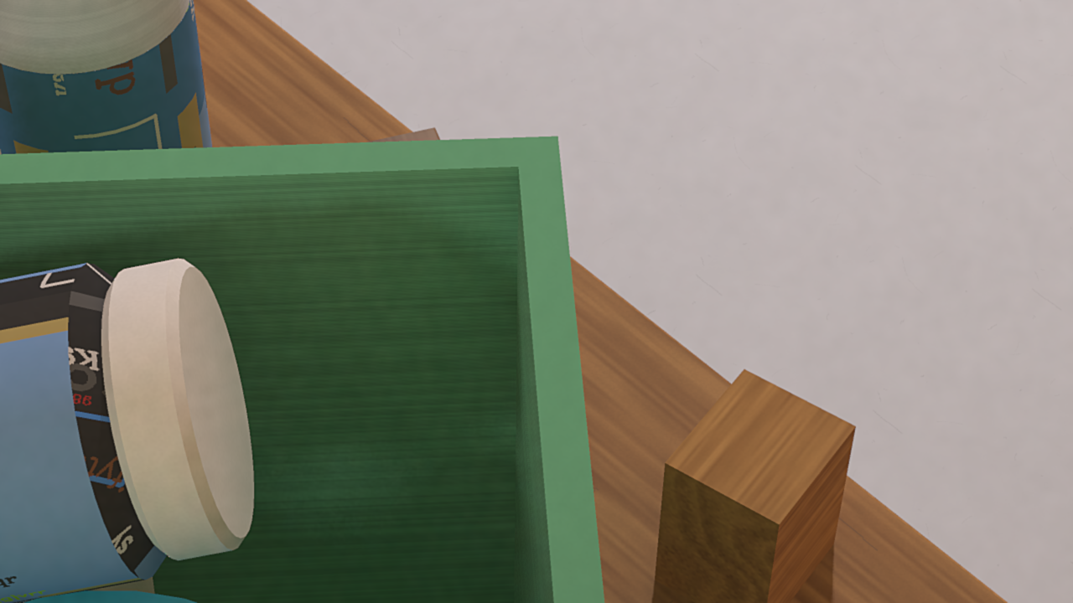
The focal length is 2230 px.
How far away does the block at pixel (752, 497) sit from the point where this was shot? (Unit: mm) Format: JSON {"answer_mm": 565}
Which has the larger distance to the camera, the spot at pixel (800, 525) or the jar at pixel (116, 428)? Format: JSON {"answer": "spot at pixel (800, 525)"}
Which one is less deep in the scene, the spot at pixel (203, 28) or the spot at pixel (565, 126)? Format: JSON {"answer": "spot at pixel (203, 28)"}
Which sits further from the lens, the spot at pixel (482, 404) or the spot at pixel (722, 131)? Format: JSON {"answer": "spot at pixel (722, 131)"}
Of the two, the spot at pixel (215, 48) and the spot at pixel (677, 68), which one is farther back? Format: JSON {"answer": "spot at pixel (677, 68)"}
